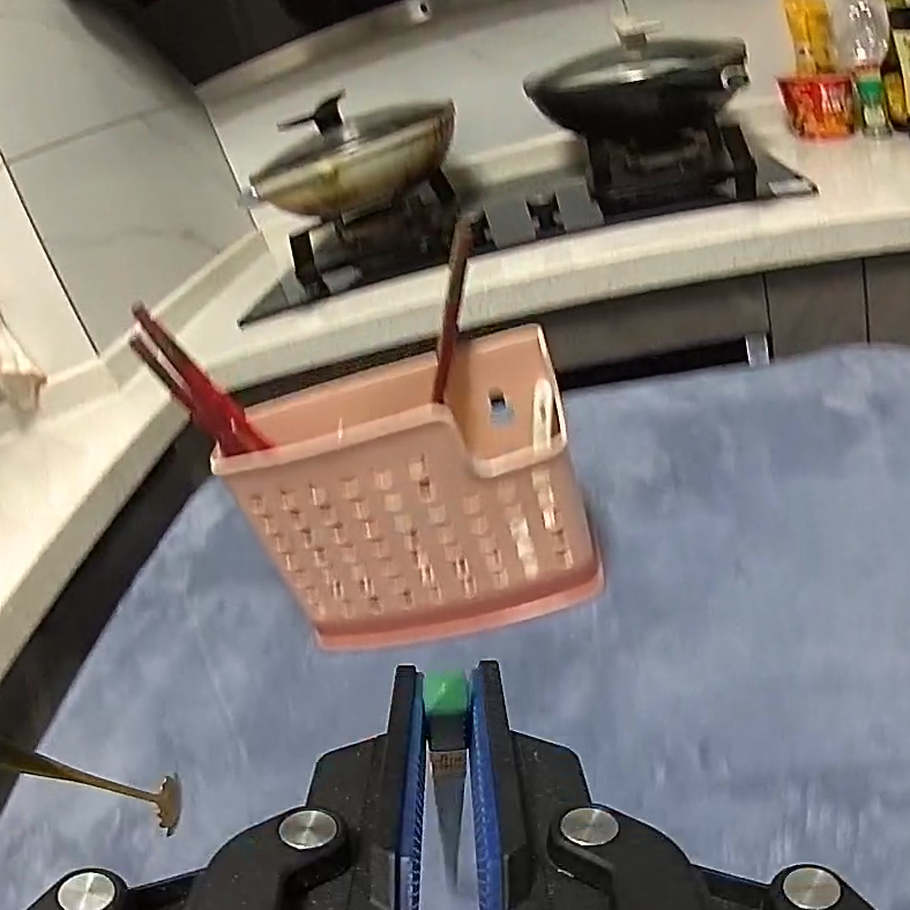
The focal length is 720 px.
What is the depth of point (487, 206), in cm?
100.9
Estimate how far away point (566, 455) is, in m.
0.363
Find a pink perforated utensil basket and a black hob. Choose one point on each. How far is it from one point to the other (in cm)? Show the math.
Pink perforated utensil basket: at (402, 515), depth ≈ 37.8 cm
Black hob: at (710, 166), depth ≈ 82.7 cm
Gap across the image ≈ 59.3 cm
Depth gap = 82.7 − 37.8 = 44.9 cm
Straight-line distance = √(gap across the image² + depth gap²) = √(59.3² + 44.9²) = 74.4 cm
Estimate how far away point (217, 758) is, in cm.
40.3
